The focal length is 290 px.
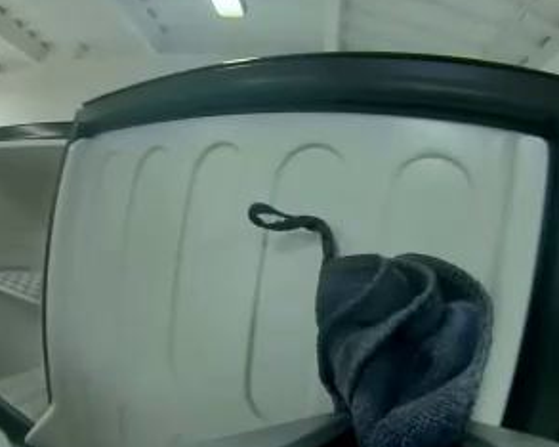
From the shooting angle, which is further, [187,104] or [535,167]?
[187,104]

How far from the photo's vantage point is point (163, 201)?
0.205 meters

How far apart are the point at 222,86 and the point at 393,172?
12.0 cm

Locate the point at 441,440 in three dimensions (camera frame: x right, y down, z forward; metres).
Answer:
(0.040, 0.060, 0.056)

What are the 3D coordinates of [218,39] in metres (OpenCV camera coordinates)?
(-0.652, -1.677, 2.652)

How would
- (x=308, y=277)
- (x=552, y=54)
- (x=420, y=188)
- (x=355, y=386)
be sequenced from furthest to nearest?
(x=552, y=54) > (x=308, y=277) > (x=420, y=188) > (x=355, y=386)

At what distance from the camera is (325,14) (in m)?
2.031

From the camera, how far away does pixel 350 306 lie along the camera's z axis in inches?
3.61

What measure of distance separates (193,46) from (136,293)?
127.78 inches

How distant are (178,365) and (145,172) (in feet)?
0.432

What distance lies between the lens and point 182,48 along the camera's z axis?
2.878 metres

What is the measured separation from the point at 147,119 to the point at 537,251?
0.262m

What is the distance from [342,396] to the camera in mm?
86

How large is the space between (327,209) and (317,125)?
49mm

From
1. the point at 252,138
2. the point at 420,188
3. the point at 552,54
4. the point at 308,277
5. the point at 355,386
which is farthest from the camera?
the point at 552,54

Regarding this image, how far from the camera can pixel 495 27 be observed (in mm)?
1472

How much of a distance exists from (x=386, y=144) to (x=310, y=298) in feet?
0.293

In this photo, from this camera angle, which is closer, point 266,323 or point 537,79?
point 537,79

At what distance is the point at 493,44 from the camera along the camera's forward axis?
1616mm

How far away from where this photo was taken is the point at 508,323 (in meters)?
0.090

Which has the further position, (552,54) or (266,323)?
(552,54)

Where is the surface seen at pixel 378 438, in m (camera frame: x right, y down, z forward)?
(0.024, 0.061, 0.064)

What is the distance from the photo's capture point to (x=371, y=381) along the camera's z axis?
0.253 ft
